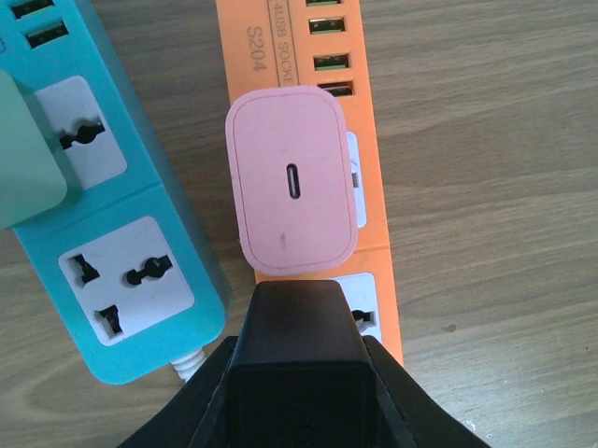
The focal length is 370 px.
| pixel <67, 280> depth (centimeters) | 11.8 |
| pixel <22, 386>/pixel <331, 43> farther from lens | pixel <22, 386> |
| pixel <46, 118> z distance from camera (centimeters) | 11.3 |
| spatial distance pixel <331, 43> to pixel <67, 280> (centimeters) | 11.8 |
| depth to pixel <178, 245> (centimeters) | 12.2 |
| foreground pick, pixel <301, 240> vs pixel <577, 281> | pixel <301, 240> |
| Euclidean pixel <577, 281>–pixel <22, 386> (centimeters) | 25.1 |
